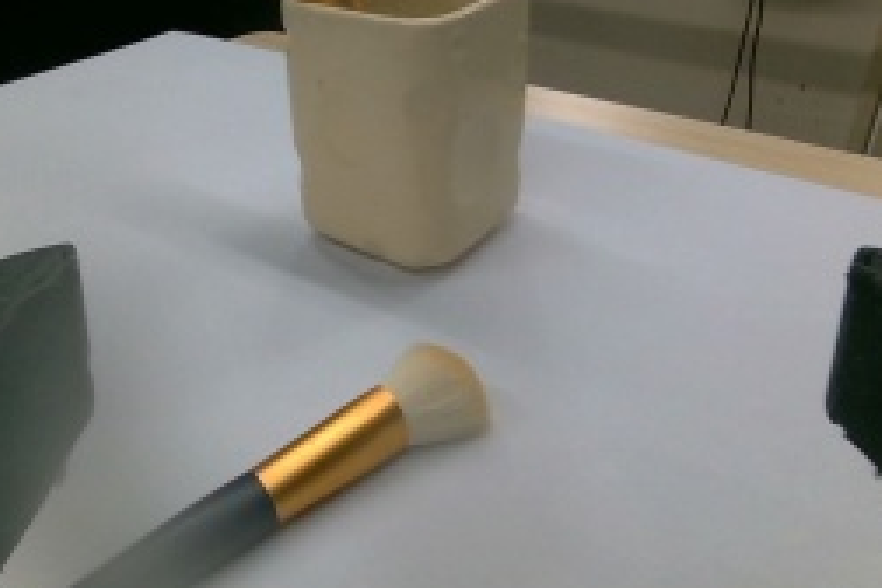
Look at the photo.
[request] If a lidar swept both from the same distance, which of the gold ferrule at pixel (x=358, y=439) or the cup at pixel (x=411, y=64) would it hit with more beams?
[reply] The cup
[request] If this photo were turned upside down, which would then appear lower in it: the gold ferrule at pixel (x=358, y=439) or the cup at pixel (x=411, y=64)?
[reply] The cup
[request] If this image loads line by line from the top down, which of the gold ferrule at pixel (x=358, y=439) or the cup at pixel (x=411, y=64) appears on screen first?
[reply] The cup
